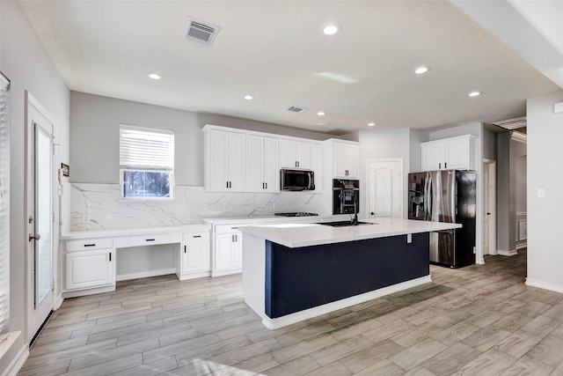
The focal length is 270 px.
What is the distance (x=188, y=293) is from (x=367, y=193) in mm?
4137

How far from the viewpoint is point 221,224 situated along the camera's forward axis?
4.25m

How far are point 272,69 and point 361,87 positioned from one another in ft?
4.20

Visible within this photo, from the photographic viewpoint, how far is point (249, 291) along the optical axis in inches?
123

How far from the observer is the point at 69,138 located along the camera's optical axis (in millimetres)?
3783

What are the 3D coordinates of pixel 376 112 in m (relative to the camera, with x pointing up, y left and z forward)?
(1.32, -1.65, 4.66)

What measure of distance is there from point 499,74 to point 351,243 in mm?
2631

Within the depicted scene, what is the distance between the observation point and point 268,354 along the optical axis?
87.2 inches

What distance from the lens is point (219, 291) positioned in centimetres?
361

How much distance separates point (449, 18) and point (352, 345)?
2848 millimetres

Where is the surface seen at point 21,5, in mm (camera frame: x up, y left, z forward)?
(1393, 1988, 2043)

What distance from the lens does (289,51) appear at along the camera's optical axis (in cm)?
266

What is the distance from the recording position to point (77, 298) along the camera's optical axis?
11.0 feet

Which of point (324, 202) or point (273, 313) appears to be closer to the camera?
point (273, 313)

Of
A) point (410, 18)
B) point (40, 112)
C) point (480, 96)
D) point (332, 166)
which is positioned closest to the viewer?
point (410, 18)

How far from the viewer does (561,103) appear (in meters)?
3.63

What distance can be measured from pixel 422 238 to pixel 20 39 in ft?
16.3

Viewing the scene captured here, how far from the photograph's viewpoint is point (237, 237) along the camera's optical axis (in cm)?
439

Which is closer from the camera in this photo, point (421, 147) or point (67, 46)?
point (67, 46)

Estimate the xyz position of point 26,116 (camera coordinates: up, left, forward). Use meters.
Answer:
(0.59, 2.12, 2.22)

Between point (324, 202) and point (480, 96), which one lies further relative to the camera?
point (324, 202)

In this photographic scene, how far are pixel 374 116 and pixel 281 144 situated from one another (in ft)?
5.91

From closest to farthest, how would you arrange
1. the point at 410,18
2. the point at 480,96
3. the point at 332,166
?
the point at 410,18, the point at 480,96, the point at 332,166
